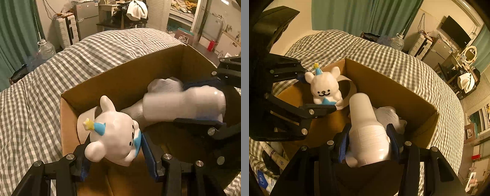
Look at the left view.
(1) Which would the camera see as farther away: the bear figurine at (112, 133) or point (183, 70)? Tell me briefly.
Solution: That would be point (183, 70).
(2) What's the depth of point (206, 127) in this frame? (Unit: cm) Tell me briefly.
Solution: Maybe 8.1 cm.
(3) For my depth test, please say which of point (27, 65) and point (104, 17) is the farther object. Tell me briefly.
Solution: Looks like point (104, 17).
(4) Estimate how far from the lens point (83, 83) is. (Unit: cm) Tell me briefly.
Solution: The camera is 14.7 cm from point (83, 83).
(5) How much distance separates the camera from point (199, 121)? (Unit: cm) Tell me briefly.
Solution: About 8.9 cm from the camera.
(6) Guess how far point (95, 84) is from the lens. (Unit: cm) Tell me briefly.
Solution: 15.5 cm, roughly.
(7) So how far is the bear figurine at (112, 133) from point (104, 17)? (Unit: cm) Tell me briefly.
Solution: About 226.3 cm, straight-line.
